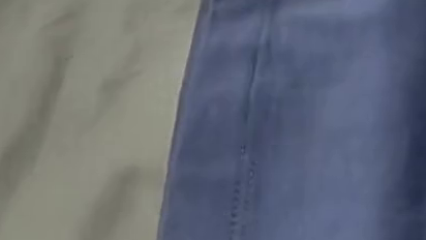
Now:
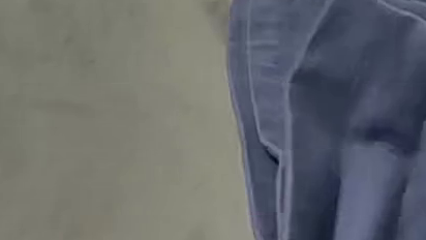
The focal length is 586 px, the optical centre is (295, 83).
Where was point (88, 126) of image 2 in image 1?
out of view
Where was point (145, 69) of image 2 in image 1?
out of view
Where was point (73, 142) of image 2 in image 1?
out of view
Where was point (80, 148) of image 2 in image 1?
out of view
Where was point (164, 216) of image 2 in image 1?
out of view
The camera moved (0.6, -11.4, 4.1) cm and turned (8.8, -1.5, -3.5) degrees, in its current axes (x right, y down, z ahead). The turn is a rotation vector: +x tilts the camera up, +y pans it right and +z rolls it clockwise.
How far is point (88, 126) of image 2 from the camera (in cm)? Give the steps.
Same point in image 1: out of view, so can't triangulate
Depth by eye ≈ 21.7 cm
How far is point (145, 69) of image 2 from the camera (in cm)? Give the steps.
Same point in image 1: out of view, so can't triangulate
Depth by eye ≈ 24.0 cm
